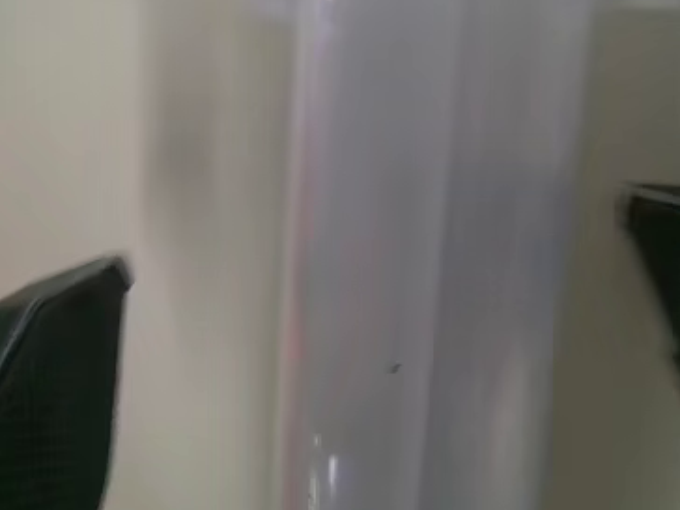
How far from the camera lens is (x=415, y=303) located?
0.092 meters

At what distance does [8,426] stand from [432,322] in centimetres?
4.9

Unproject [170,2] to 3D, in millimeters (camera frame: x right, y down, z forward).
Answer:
(-29, -44, 125)

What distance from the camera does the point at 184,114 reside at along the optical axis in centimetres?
12.7

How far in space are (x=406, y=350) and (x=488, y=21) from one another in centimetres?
4.0

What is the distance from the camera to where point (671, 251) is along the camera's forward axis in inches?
3.45

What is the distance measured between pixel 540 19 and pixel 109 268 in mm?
62

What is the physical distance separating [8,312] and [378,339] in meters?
0.043

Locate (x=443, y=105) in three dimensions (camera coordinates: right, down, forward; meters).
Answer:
(0.012, -0.018, 0.086)

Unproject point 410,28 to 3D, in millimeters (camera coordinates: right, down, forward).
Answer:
(8, -26, 84)

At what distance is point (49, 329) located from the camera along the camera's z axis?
7.8 cm

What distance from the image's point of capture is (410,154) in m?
0.088

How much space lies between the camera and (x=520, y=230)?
3.59 inches

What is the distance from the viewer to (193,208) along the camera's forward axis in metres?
0.128

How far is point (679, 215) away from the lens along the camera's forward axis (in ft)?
0.279

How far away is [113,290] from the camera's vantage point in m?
0.096

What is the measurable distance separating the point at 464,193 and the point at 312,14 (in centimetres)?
3.2

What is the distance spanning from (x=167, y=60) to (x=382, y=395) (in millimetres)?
71
